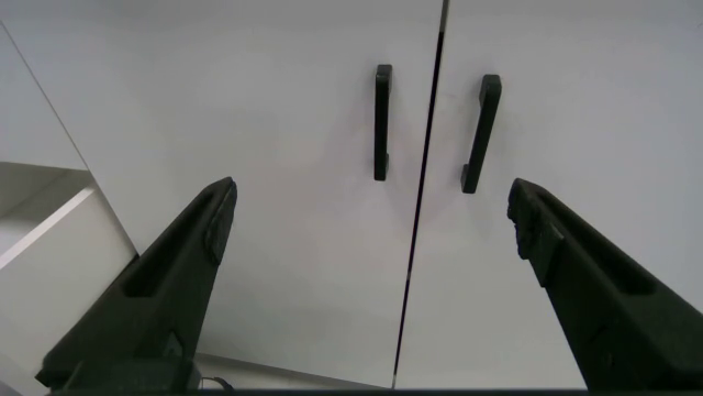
Prompt: what is distance of the point at (134, 340) to the camera
A rough figure will do.
Response: about 7 cm

Prompt: what is distance of the point at (484, 114) to the camera
A rough figure will do.
Response: about 29 cm

Prompt: what is distance of the point at (667, 197) to the camera
A rough figure will do.
Response: about 33 cm

Prompt: what is distance of the point at (696, 164) to the camera
A rough figure will do.
Response: about 31 cm

